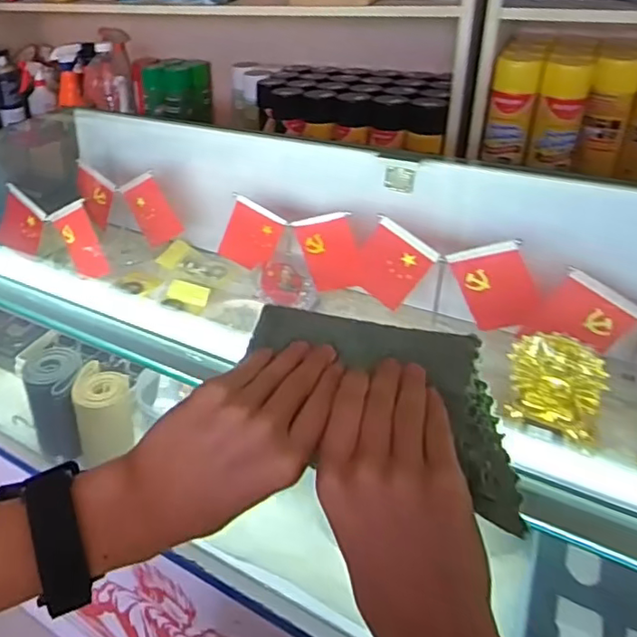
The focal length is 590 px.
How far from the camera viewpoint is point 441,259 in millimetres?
767

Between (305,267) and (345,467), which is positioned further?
(305,267)

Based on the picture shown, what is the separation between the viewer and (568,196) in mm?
1170

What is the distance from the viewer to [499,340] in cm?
84.0

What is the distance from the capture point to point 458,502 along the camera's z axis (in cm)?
32.8

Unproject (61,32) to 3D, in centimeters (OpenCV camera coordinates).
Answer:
(-72.2, -80.8, 145.6)

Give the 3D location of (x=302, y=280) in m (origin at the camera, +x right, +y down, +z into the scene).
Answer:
(-0.027, -0.060, 0.854)

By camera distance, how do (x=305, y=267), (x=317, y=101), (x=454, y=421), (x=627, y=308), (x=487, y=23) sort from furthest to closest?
(x=317, y=101) → (x=487, y=23) → (x=305, y=267) → (x=627, y=308) → (x=454, y=421)

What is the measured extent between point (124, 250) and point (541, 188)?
807 mm

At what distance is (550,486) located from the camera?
0.384 metres

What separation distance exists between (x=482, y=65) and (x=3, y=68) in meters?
1.157

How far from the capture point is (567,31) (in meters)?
1.101

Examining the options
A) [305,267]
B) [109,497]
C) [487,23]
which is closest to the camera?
[109,497]

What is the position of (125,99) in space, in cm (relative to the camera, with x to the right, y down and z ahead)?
(-50.7, -57.5, 141.8)

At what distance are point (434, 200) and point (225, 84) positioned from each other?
2.087ft

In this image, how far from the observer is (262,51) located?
4.496 feet

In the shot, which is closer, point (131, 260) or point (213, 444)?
point (213, 444)

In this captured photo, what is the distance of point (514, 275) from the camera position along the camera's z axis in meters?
0.749

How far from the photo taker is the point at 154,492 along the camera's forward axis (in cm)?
33.3

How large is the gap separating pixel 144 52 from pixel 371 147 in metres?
0.783

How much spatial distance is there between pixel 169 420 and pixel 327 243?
20.54 inches

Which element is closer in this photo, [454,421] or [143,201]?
[454,421]

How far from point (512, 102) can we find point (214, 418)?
0.869 meters
